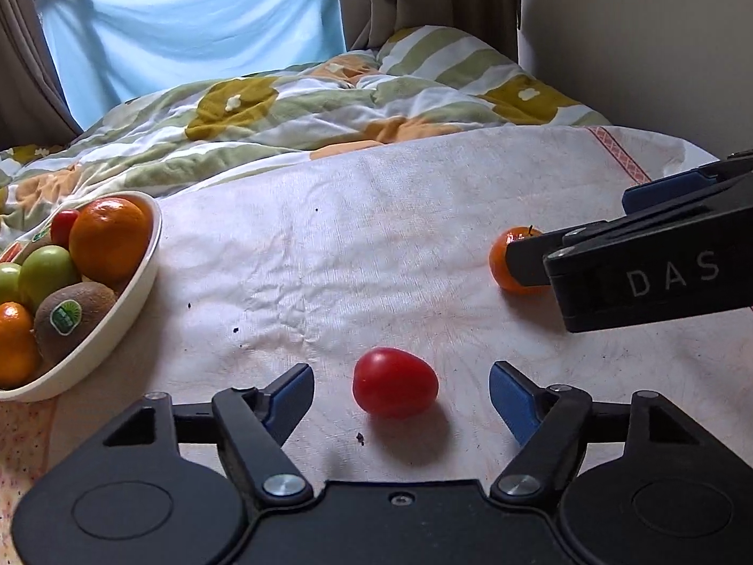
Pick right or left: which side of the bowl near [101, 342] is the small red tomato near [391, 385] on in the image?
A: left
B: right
B
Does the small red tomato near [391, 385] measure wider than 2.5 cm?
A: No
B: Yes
B
